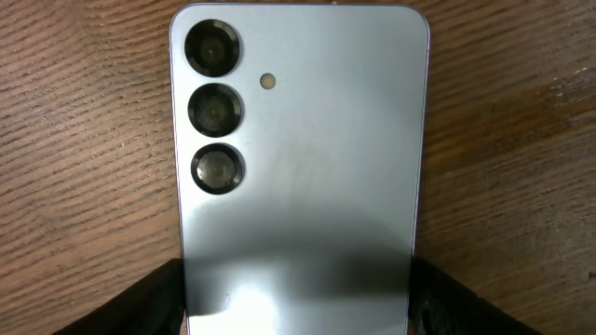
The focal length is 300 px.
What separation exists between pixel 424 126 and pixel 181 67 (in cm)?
7.3

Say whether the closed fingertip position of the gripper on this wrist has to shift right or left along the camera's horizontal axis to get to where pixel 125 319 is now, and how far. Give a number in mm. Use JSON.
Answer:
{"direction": "left", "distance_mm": 35}

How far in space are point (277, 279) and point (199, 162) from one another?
4.1cm

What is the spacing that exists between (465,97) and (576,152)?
0.141ft

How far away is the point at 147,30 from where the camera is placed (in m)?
0.088

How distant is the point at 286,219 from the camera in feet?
0.285

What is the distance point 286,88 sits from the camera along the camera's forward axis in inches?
3.23

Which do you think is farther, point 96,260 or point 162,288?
point 96,260

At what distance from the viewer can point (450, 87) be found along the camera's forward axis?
93mm

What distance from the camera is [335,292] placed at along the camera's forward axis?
9.1 centimetres

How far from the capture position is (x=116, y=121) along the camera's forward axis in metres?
0.092

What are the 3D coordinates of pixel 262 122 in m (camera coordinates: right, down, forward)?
(-0.010, -0.013, 0.083)

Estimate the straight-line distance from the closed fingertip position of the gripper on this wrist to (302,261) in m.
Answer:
0.009

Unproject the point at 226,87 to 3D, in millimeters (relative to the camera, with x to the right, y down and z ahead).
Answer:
(-19, -22, 81)

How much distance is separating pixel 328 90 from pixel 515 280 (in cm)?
9.4

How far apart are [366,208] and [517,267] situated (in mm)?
63

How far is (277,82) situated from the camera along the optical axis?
3.22 inches

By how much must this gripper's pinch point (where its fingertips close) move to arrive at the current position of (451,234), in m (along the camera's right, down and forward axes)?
(0.052, -0.012, 0.006)

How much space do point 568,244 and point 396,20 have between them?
0.097m

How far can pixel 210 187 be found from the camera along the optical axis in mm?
85

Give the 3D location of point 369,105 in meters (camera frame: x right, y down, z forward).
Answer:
(0.020, -0.017, 0.084)

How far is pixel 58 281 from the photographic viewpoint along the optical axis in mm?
101
